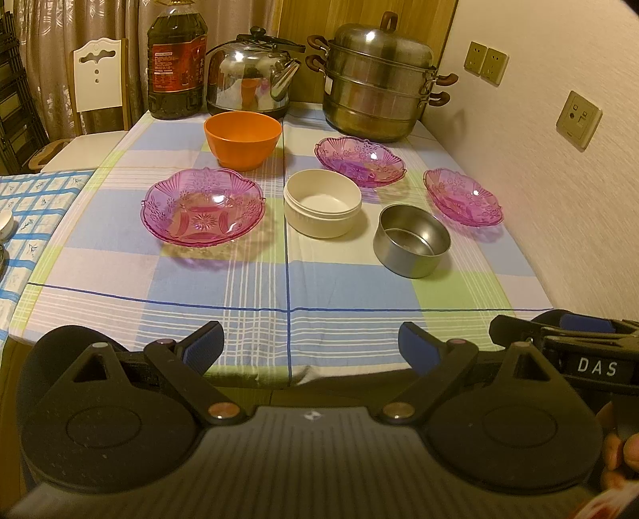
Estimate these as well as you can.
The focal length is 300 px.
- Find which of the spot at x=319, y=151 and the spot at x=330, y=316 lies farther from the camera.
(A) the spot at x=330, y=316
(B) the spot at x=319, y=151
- B
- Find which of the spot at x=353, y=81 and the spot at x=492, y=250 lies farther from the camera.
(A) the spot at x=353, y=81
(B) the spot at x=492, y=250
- A
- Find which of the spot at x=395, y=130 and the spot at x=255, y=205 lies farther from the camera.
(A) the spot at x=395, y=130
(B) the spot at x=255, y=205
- A
